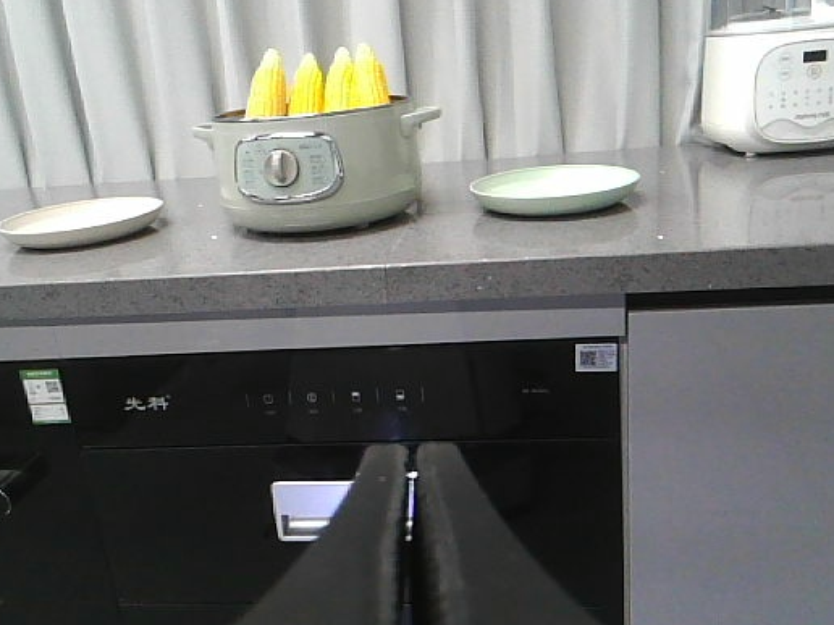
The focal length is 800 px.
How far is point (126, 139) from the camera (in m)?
1.435
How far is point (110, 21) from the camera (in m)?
1.373
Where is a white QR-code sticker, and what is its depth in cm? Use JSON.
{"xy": [595, 357], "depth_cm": 78.8}
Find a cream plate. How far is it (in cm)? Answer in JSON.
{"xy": [107, 225], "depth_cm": 94.7}
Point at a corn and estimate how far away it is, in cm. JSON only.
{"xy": [307, 91], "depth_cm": 100.9}
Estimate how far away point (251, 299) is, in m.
0.795
